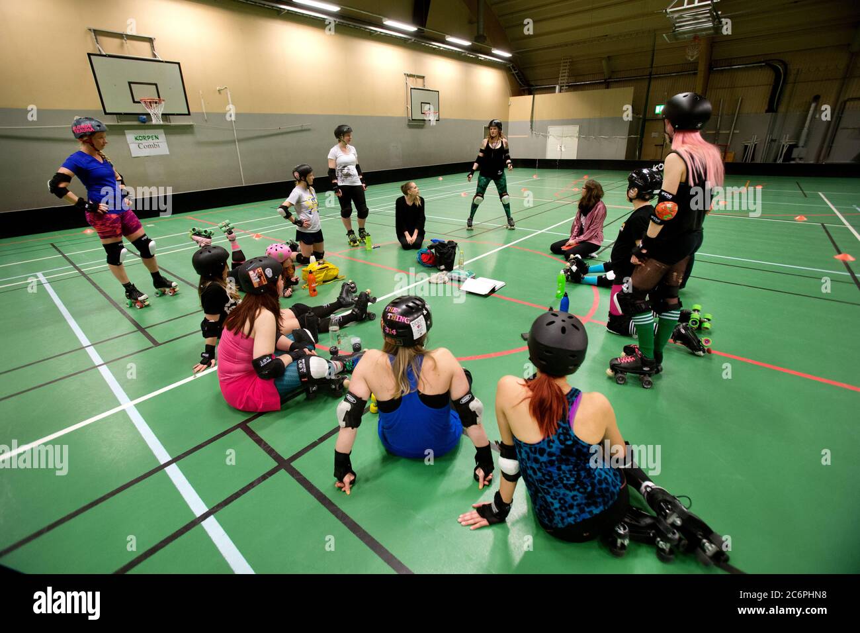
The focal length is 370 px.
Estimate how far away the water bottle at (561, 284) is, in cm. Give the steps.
Edges: (562, 269), (560, 299)
Physical size ≈ 31.2 cm
Size in pixels = √((562 − 560)² + (299 − 269)²) = 30 px
Distance from the camera = focal length × physical size ÷ size in pixels = 370 × 31.2 ÷ 30 = 384.8 cm
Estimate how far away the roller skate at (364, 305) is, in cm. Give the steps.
Edges: (365, 290), (365, 321)
Physical size ≈ 35.3 cm
Size in pixels = 321 − 290 = 31 px
Distance from the camera = focal length × physical size ÷ size in pixels = 370 × 35.3 ÷ 31 = 421.3 cm
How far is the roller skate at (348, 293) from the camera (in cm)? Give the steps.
Edges: (352, 280), (343, 307)
Physical size ≈ 36.0 cm
Size in pixels = √((352 − 343)² + (307 − 280)²) = 28 px
Distance from the camera = focal length × physical size ÷ size in pixels = 370 × 36.0 ÷ 28 = 475.7 cm
